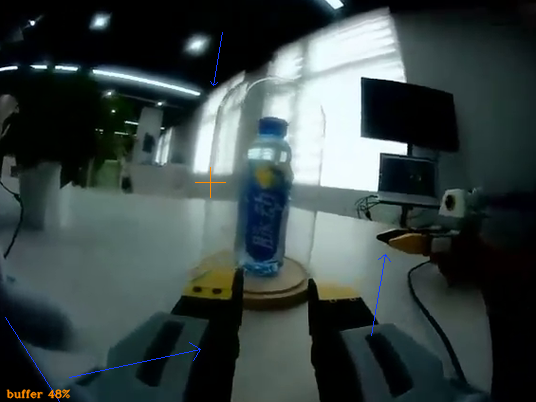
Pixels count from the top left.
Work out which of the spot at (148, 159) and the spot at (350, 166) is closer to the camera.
The spot at (350, 166).
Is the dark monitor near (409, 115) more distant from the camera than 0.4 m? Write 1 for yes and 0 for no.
1
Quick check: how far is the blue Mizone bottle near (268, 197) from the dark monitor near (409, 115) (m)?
Best guess: 1.092 m.
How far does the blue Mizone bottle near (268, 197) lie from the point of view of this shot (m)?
The camera is 0.242 m from the blue Mizone bottle near (268, 197).
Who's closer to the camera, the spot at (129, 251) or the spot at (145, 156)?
The spot at (129, 251) sits closer.
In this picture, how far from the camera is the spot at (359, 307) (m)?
Somewhere near 0.076 m.
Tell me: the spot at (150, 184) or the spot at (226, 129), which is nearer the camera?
Should be the spot at (226, 129).
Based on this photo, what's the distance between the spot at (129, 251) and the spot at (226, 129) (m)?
0.261 m
